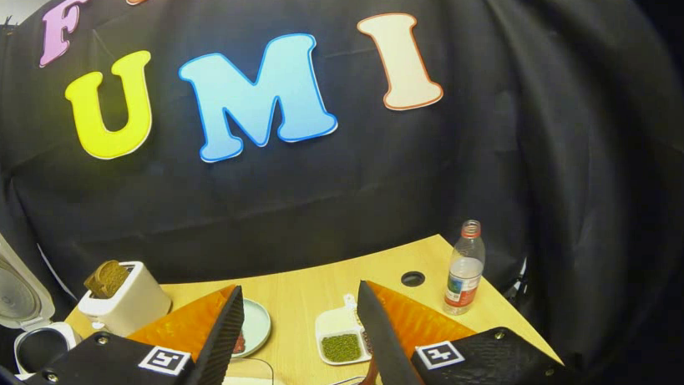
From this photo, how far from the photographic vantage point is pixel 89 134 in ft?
1.60

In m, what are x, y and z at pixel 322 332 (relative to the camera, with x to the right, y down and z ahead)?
(-0.024, 0.307, 0.452)

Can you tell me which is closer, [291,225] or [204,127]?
[204,127]

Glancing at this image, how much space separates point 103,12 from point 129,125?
47.2 centimetres

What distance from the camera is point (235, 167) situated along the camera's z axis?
2.057 ft

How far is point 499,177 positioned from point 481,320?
462 millimetres

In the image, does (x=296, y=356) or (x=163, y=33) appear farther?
(x=163, y=33)

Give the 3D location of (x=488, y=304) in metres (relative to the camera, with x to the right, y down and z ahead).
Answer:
(0.307, 0.256, 0.439)

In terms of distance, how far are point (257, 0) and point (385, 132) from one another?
52.7 cm

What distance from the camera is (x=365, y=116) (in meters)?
0.65

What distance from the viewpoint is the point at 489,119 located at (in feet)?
2.14

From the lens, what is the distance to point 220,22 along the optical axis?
49.8cm

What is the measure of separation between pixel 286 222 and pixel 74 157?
703mm

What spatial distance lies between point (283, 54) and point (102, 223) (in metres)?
0.79

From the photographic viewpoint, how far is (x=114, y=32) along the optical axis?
1.349 feet

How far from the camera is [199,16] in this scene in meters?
0.48

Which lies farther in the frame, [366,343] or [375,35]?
[375,35]

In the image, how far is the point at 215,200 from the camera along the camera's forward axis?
642 millimetres

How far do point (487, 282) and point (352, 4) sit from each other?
0.83 metres

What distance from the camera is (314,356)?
0.40 meters

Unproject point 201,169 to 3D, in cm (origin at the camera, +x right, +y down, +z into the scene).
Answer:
(-35.3, -6.4, 60.9)
